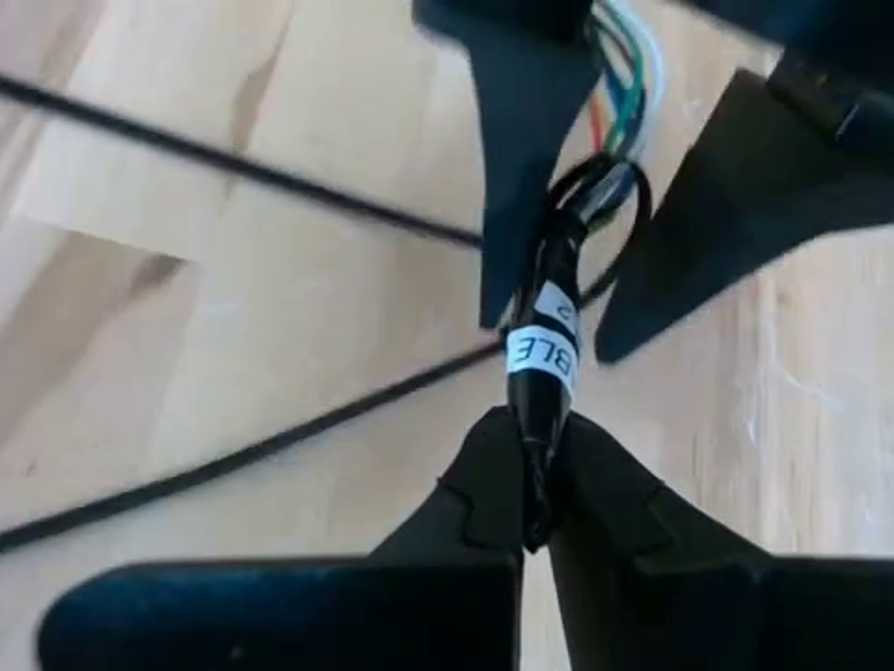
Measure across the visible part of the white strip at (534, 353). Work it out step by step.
True size ≈ 1.2 cm
Opposite edges: (506, 343), (577, 368)
Size in pixels = sqrt((577 - 506)^2 + (368 - 343)^2) = 75 px
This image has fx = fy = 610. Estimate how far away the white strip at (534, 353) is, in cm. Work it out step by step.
Depth = focal length * true size / size in pixels = 610 * 1.2 / 75 = 9.8 cm
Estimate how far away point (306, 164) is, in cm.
16.6
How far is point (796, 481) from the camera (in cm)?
19.0
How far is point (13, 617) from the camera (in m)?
0.12
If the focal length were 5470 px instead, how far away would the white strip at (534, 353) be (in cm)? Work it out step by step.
Depth = focal length * true size / size in pixels = 5470 * 1.2 / 75 = 87.5 cm
